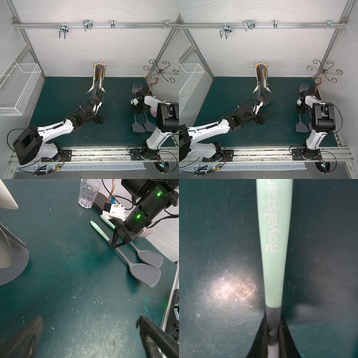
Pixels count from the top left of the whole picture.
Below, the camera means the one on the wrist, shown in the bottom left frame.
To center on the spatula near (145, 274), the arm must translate right.
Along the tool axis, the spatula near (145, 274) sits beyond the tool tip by 218 mm.
